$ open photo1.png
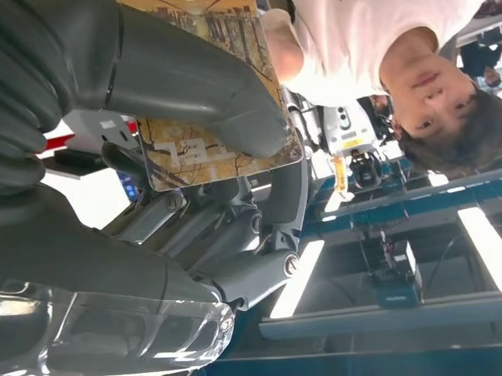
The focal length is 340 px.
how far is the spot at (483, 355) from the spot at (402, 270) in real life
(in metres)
0.54
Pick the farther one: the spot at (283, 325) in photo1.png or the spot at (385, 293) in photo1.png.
spot at (283, 325) in photo1.png
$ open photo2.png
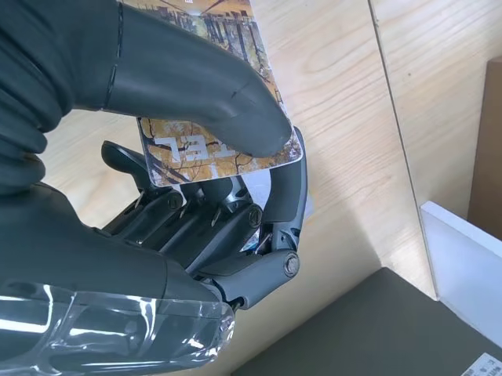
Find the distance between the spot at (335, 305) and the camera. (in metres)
0.30
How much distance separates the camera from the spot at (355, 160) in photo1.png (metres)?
1.93
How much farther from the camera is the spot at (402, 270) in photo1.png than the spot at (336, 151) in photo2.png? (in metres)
1.65
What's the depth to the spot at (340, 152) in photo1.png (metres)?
1.88
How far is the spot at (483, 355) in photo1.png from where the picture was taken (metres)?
1.57
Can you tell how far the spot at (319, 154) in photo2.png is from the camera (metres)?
0.23
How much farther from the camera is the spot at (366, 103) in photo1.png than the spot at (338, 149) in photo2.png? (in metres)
1.57
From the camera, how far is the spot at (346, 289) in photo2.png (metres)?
0.31
